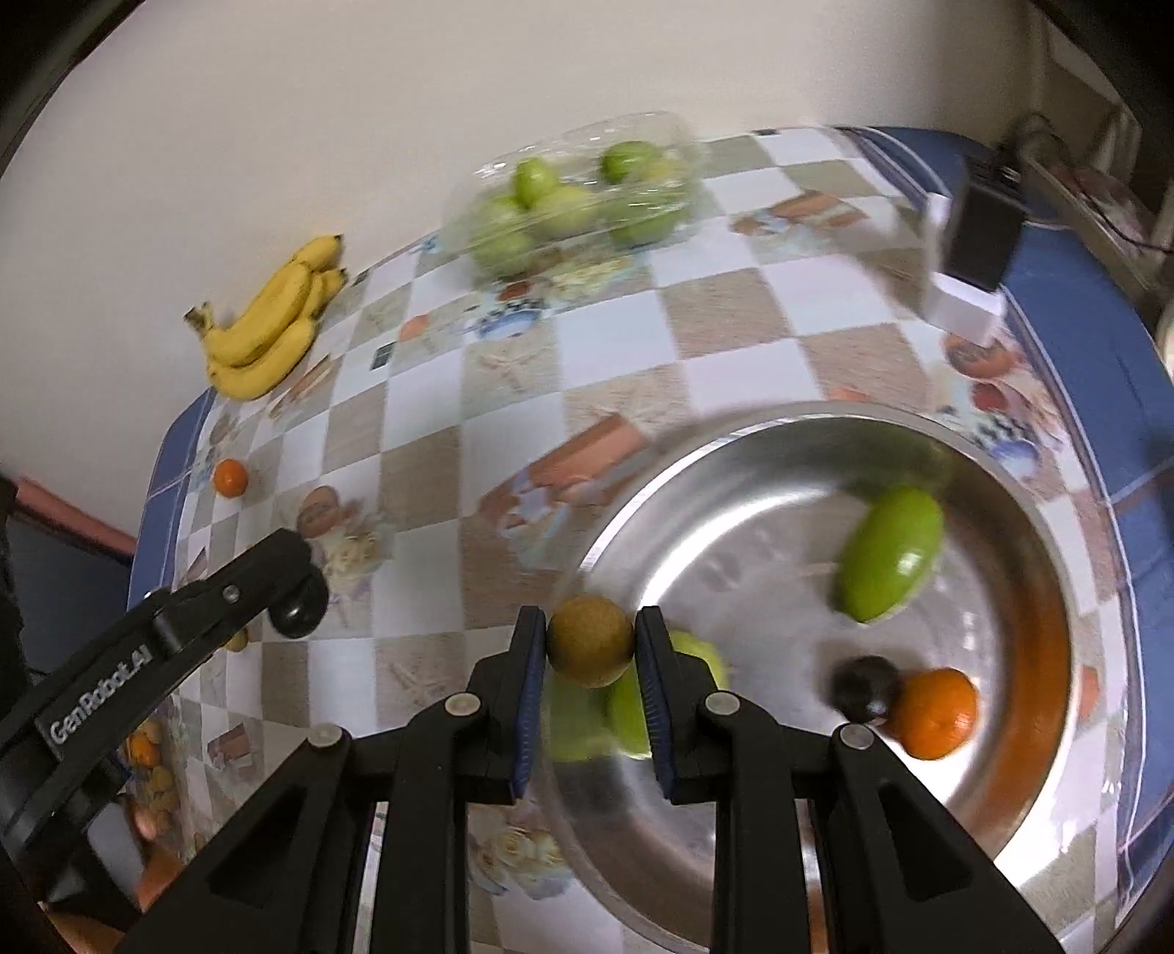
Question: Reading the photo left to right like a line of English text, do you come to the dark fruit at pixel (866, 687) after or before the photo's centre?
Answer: after

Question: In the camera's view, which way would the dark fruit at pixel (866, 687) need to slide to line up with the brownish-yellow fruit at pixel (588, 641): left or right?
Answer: left

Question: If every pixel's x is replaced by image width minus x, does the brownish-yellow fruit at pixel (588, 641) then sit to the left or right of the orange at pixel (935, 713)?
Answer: right

